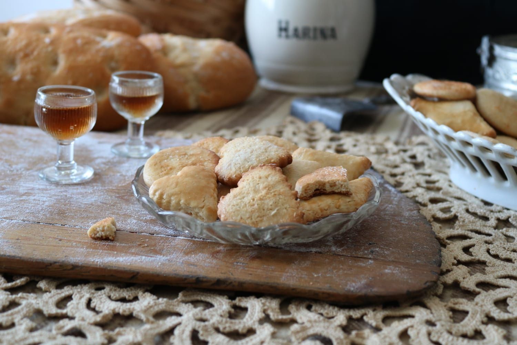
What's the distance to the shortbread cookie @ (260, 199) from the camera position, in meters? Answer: That's 0.656 m.
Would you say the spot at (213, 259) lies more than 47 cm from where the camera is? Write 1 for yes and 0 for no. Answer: 1
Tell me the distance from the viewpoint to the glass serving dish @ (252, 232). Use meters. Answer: Somewhere near 0.640 m.
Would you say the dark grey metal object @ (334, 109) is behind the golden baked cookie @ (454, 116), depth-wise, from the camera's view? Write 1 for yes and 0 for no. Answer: 1
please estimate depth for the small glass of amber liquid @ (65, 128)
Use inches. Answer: It's roughly 31.1 in from the lens.
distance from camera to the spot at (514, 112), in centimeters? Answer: The spot at (514, 112) sits about 81.8 cm away.
